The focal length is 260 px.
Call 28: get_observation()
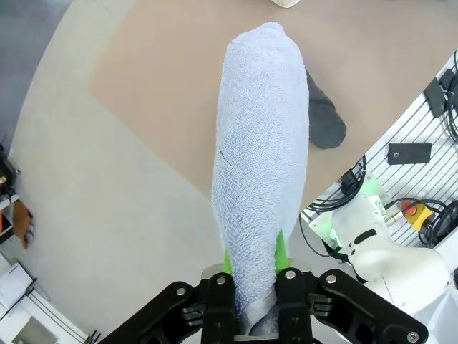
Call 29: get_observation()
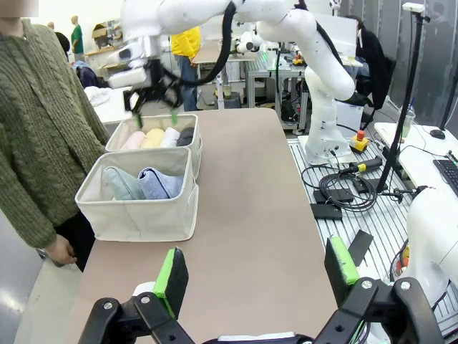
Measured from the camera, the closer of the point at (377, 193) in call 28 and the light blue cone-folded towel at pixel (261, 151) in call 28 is the light blue cone-folded towel at pixel (261, 151) in call 28.
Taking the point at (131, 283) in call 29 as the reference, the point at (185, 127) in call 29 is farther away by 15.2 inches.
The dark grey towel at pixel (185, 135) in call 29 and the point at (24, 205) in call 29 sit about 22.5 inches from each other.
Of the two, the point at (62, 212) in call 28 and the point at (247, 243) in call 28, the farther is the point at (62, 212) in call 28.
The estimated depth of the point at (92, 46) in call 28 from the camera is 53.3 inches.
